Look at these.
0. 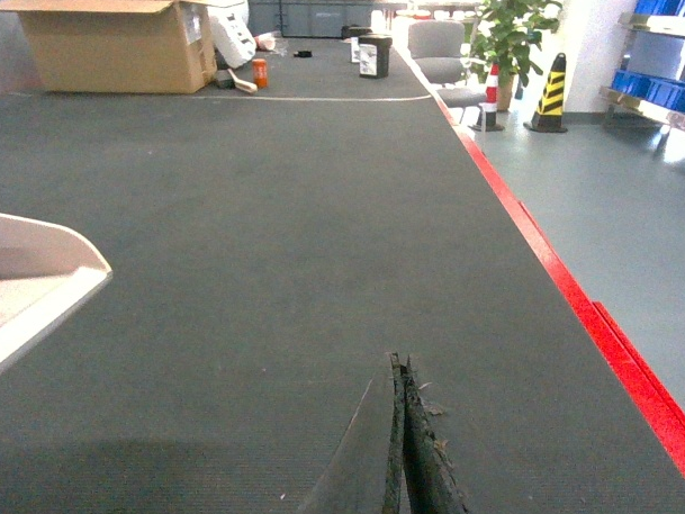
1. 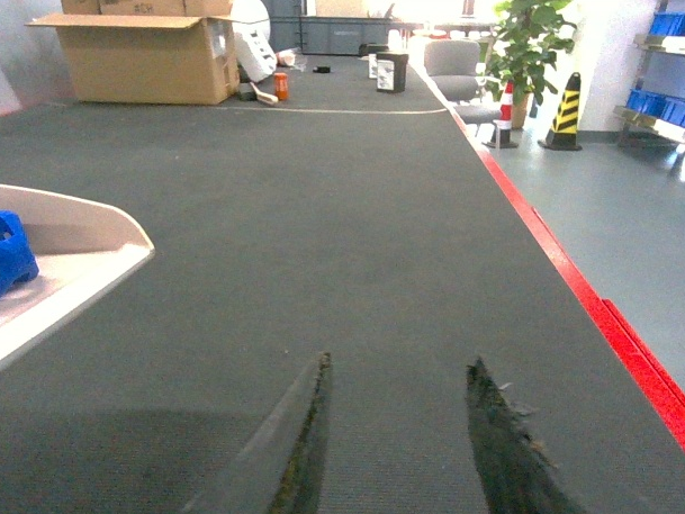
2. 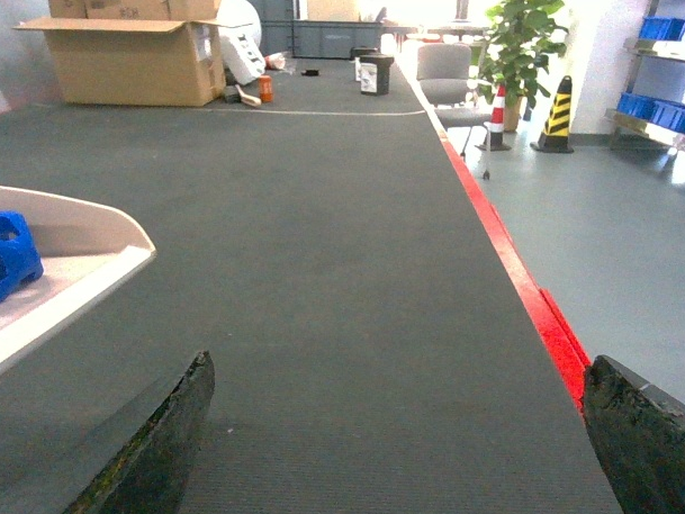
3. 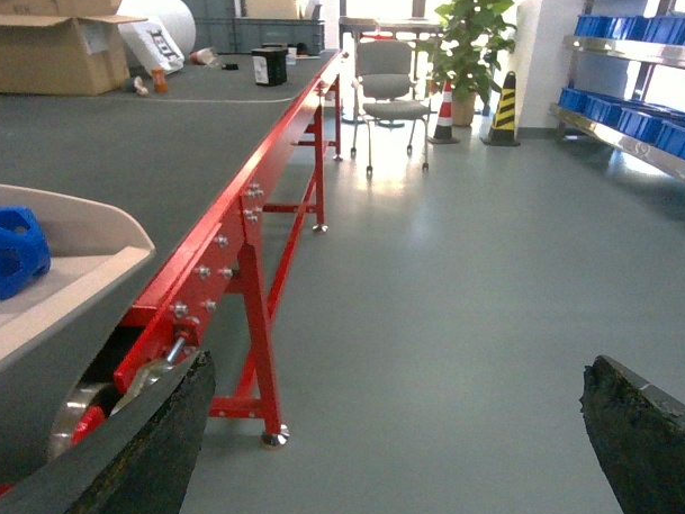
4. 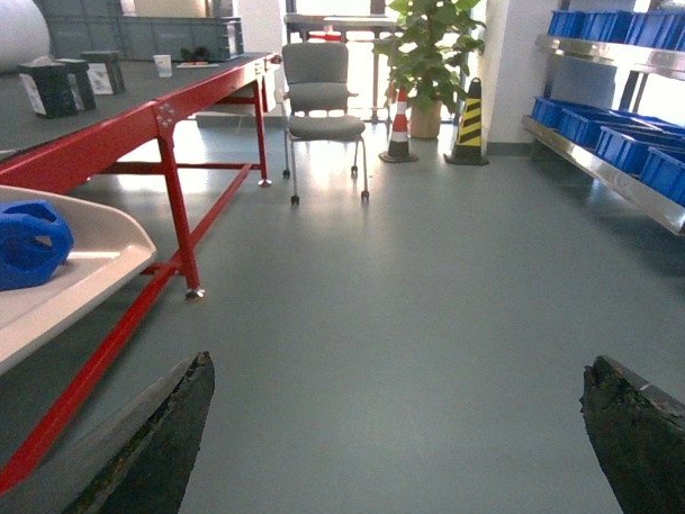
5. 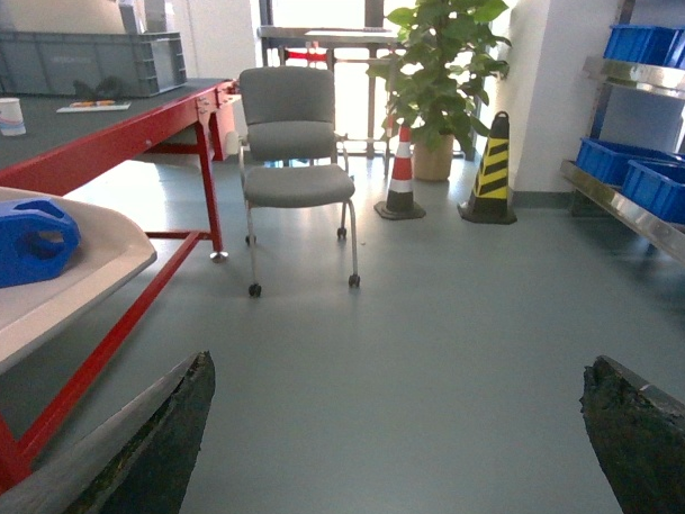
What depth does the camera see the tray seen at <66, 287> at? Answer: around 30.0 centimetres
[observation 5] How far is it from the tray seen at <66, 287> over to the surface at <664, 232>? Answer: around 217.5 centimetres
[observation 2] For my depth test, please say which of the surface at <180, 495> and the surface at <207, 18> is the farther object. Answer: the surface at <207, 18>
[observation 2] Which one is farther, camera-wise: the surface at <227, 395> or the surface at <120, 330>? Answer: the surface at <120, 330>
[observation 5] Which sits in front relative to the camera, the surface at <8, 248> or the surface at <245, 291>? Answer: the surface at <8, 248>
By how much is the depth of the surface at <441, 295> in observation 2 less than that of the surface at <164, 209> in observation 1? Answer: 20.9 centimetres
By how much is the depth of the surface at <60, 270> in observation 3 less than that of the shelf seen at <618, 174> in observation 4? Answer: 200.7 centimetres
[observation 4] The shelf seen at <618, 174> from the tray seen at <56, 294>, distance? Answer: around 264.2 centimetres
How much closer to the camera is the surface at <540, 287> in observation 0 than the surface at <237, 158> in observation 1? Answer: 45.4 centimetres
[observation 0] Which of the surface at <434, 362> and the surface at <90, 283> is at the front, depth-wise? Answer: the surface at <90, 283>
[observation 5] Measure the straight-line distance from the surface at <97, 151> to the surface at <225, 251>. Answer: around 117.0 centimetres
